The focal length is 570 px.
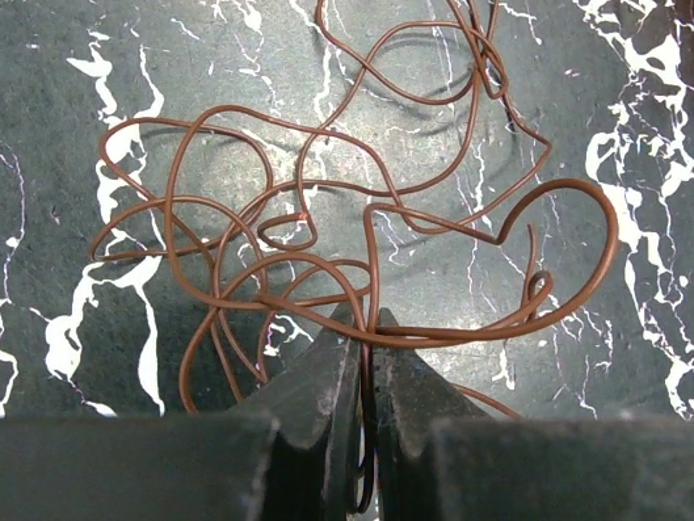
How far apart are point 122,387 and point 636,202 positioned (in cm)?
21.3

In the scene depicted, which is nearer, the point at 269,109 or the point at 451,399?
the point at 451,399

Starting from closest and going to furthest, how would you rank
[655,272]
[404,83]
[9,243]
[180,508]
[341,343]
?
[180,508] < [341,343] < [9,243] < [404,83] < [655,272]

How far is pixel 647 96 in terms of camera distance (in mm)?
234

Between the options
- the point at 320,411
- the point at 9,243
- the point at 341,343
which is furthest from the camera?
the point at 9,243

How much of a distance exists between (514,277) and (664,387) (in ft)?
0.279

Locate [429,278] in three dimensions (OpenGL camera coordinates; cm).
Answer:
(3.2, -0.7, -21.7)

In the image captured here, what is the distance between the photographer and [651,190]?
0.770ft

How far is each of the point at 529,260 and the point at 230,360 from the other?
12.1 cm

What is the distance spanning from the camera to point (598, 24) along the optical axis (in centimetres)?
22.9

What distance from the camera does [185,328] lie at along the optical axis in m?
0.201

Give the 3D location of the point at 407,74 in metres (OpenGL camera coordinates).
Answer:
(0.023, 0.071, -0.214)

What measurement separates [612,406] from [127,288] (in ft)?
0.641

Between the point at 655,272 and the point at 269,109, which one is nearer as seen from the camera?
the point at 269,109

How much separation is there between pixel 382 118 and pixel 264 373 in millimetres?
103

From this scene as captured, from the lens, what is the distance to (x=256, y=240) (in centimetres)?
20.3

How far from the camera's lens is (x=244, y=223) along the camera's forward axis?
20.3 cm

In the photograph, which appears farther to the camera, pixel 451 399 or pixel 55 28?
pixel 55 28

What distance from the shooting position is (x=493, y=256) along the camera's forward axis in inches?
8.72

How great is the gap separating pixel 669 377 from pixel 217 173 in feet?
0.670

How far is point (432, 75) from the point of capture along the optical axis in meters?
0.216

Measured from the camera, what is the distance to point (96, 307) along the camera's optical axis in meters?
0.195

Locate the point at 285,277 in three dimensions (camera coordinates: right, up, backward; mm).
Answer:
(-22, -6, -206)
